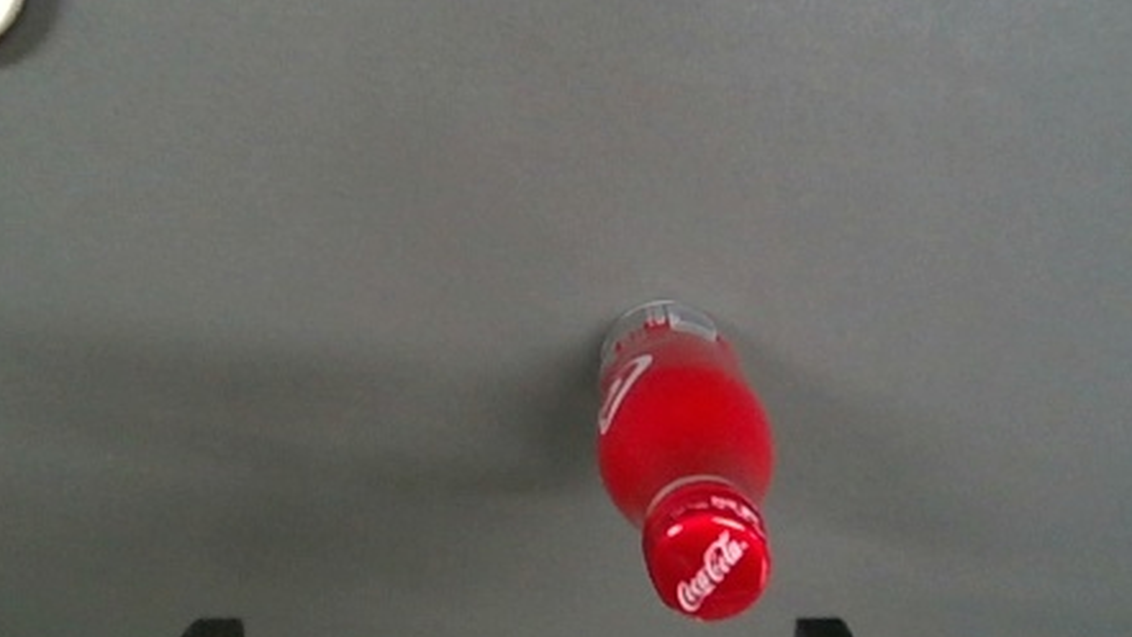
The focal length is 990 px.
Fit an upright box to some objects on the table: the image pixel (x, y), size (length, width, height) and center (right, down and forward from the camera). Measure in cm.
- red coca-cola bottle: [684, 443], [4.5, 4.1, 18.6], [3.3, 2.5, 30.6] cm

